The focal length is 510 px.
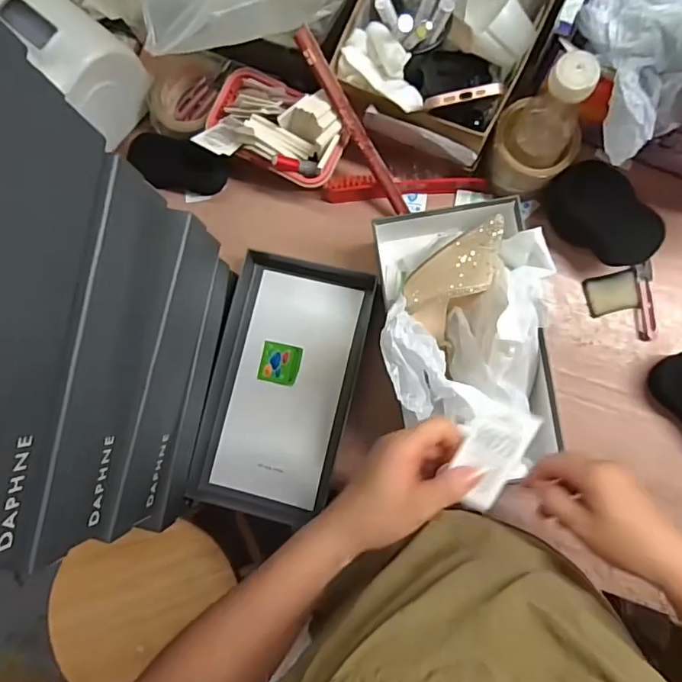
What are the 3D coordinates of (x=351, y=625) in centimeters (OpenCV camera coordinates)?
(0.6, 16.5, 29.7)

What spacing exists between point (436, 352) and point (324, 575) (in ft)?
0.656

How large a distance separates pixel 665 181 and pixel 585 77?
24.3cm

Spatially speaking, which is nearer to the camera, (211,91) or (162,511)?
(162,511)

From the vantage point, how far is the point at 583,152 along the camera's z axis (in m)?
0.552

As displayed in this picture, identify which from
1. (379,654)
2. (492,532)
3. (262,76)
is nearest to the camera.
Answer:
(379,654)

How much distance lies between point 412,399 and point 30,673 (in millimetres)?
1287

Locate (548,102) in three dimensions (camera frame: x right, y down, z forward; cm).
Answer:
(20.7, -23.8, 51.0)

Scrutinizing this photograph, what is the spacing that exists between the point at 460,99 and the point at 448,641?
0.456m

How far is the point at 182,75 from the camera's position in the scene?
2.180 feet

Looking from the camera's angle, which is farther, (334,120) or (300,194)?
(300,194)

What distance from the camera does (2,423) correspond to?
30.9 centimetres

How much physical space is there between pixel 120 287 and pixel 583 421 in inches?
20.43

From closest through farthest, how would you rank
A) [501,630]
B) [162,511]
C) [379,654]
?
[379,654] → [501,630] → [162,511]

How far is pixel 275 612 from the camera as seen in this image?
1.181ft

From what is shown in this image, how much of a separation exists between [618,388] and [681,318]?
4.34 inches

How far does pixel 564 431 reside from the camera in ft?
1.992

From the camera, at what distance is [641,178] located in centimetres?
62.0

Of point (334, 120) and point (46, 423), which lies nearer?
point (46, 423)

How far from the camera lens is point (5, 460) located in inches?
12.49

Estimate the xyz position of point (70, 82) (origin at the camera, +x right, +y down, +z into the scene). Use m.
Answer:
(-0.290, -0.278, 0.549)

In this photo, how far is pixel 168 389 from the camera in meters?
0.500

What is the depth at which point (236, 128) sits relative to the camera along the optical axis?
59.2cm
